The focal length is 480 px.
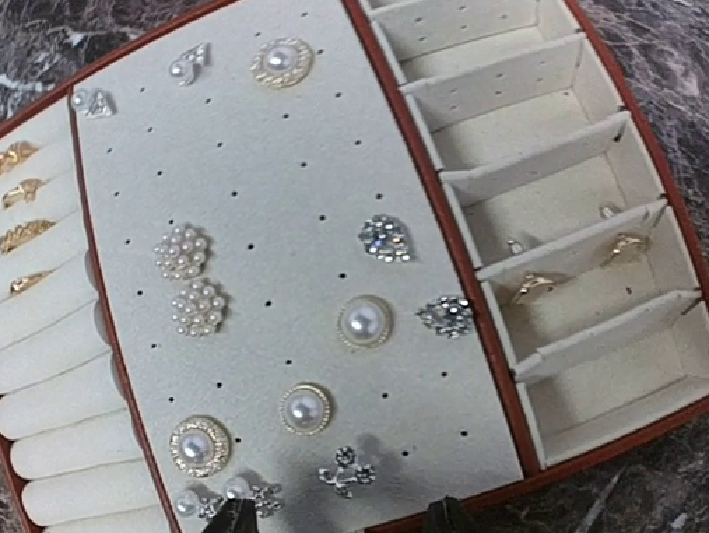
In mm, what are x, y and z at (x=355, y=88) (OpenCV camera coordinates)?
(1, -45, 115)

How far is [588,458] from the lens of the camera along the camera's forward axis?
0.318ft

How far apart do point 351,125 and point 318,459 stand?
8.0cm

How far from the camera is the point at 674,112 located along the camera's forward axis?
12.6cm

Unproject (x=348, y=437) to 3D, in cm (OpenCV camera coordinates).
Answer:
(-0.1, 3.9, 10.5)

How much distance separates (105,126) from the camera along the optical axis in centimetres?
12.4

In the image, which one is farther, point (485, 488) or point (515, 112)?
point (515, 112)

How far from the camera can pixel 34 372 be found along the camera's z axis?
0.390ft

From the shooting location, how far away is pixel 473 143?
129 millimetres

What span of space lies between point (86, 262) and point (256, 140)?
0.059 meters

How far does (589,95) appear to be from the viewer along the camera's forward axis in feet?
0.389

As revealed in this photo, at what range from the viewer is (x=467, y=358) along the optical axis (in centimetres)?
10.4

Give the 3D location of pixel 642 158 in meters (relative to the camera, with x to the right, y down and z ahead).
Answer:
(0.073, -0.027, 0.104)

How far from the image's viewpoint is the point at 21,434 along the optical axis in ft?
0.389

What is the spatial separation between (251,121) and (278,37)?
0.026 m

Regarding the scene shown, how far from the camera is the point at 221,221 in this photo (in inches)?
4.54

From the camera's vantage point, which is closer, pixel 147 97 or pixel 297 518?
pixel 297 518

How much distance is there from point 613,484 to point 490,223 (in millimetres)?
85

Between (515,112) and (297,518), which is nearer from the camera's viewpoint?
(297,518)
